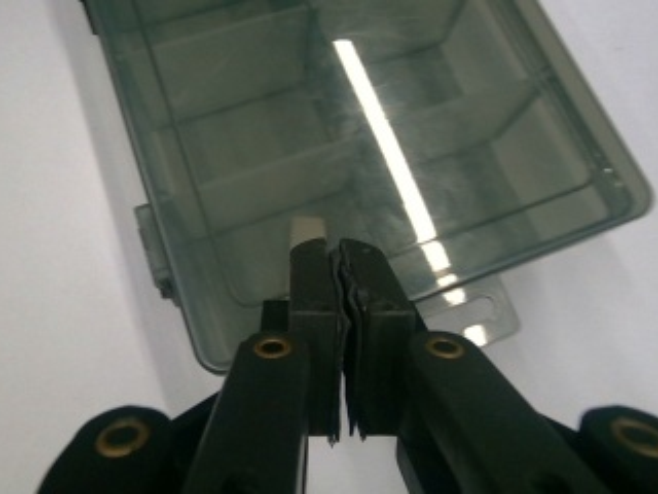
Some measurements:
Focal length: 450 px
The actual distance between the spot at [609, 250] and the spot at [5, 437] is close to 224 millimeters.
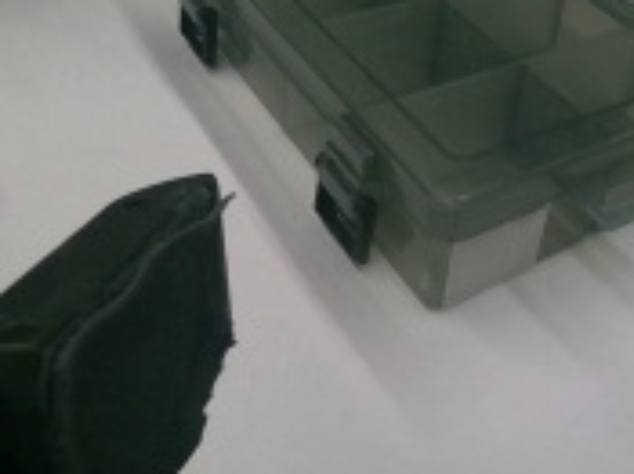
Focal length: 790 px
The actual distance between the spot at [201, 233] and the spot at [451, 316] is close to 156 millimeters.
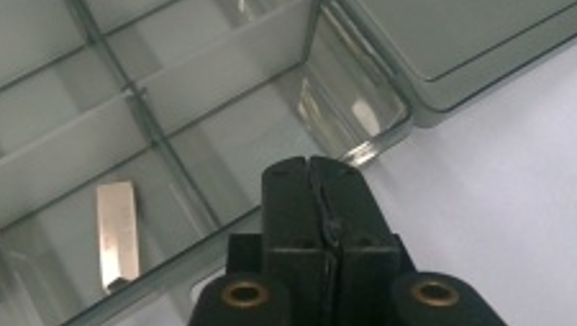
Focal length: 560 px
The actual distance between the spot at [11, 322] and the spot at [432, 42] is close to 177 millimeters.
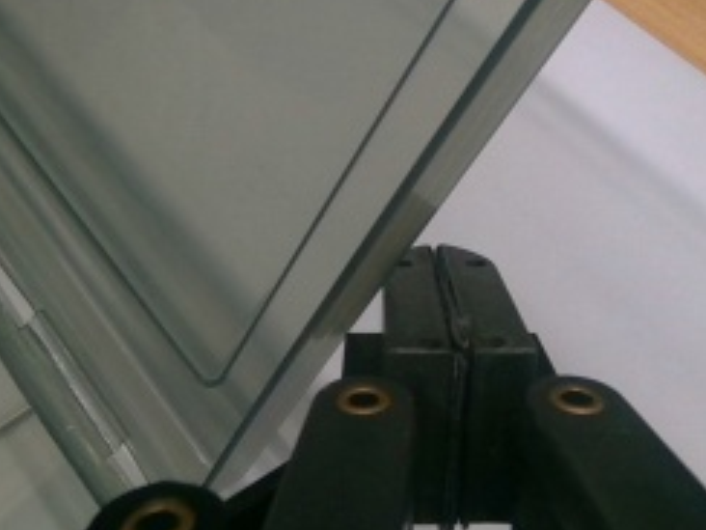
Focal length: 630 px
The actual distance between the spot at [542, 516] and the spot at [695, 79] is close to 185 millimeters.
